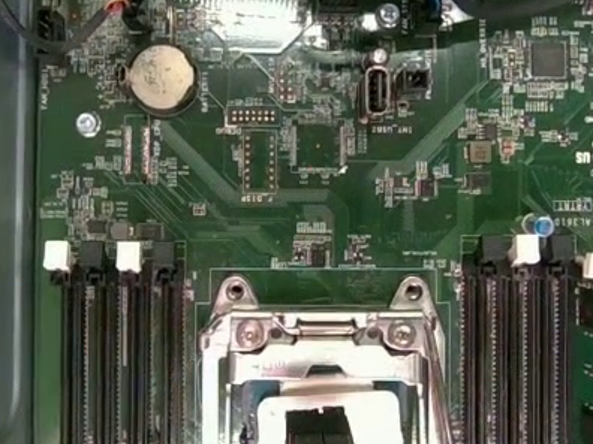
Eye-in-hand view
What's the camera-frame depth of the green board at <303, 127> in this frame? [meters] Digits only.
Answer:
0.187
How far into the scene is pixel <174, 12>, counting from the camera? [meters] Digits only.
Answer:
0.185
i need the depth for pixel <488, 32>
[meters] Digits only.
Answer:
0.189
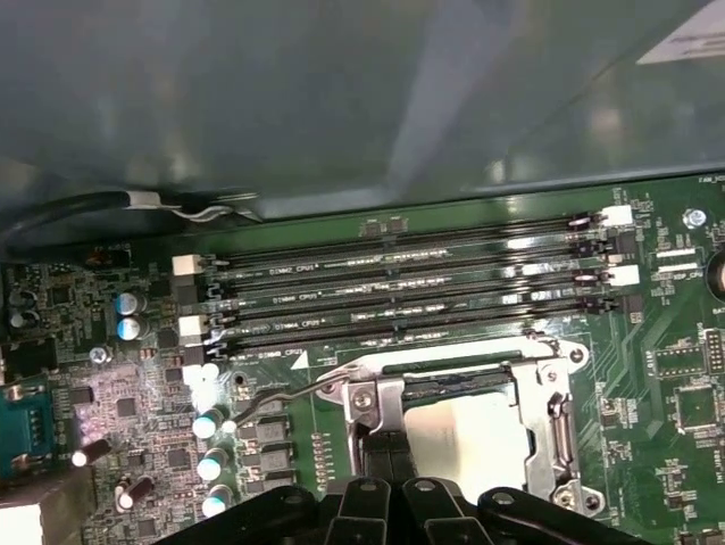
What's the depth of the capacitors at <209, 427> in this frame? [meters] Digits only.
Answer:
0.157
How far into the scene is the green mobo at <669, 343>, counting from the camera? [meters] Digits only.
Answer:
0.171
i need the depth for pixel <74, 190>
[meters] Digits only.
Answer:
0.107
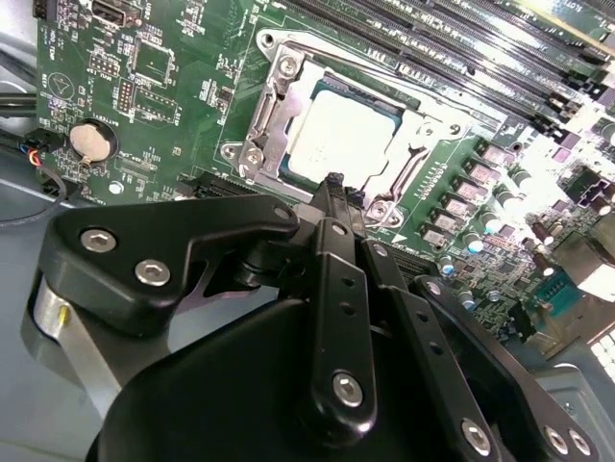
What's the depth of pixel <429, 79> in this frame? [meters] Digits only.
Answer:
0.165
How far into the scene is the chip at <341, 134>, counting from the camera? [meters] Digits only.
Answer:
0.175
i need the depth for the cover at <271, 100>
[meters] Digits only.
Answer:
0.170
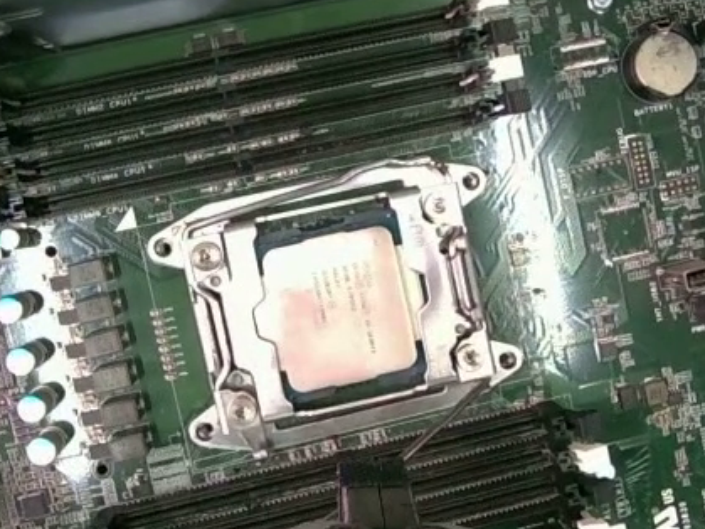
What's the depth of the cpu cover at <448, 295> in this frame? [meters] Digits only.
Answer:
0.199
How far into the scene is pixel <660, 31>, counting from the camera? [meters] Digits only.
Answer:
0.200
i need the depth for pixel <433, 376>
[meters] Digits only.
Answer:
0.200
